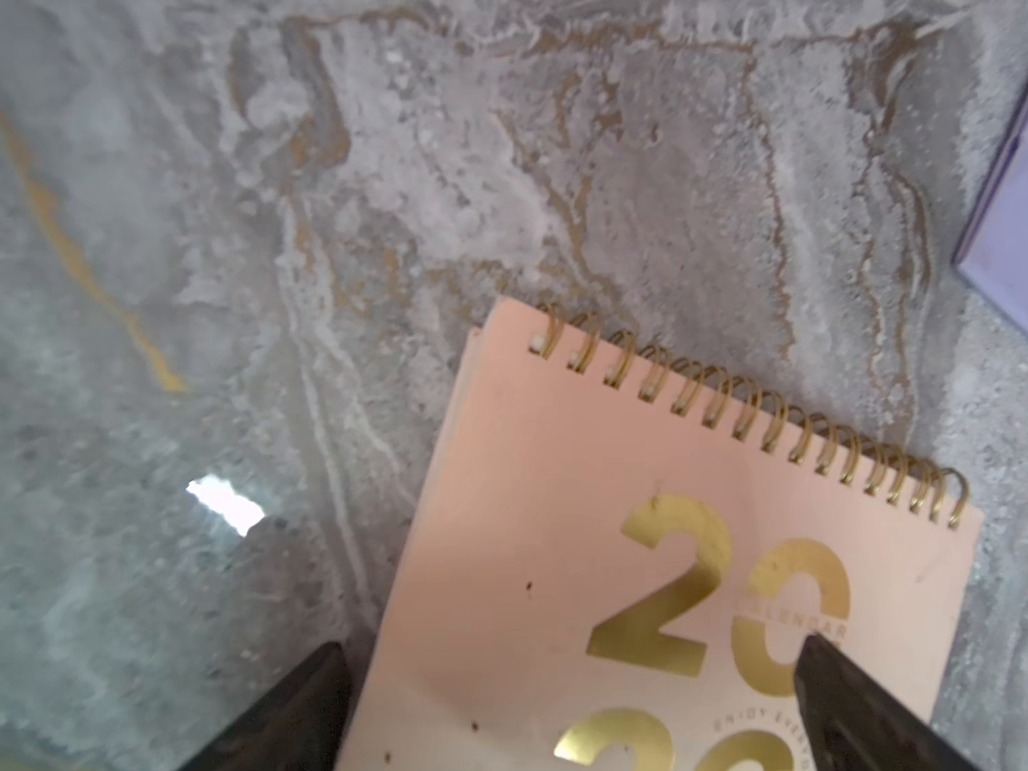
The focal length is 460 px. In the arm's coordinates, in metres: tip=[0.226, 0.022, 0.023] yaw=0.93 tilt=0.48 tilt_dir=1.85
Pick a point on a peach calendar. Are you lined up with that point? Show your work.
Peach calendar: pixel (563, 529)
Spot straight below the gripper: (575, 659)
Error right in the image ≈ -0.002 m
Error up in the image ≈ 0.026 m
Image right, in the arm's axes = (cos(yaw), sin(yaw)) = (cos(0.93), sin(0.93)) = (0.598, 0.802)
Image up, in the arm's axes = (-sin(yaw), cos(yaw)) = (-0.802, 0.598)
Move = error right × image right + error up × image up = -0.002 × (0.598, 0.802) + 0.026 × (-0.802, 0.598) = (-0.022, 0.014) m
New position = tip + move = (0.226, 0.022) + (-0.022, 0.014) = (0.204, 0.036) m
Length of the move = √((-0.022)² + 0.014²) = 0.026 m
Lined up (within 0.02 m)? 0.026 ≥ 0.02, so no
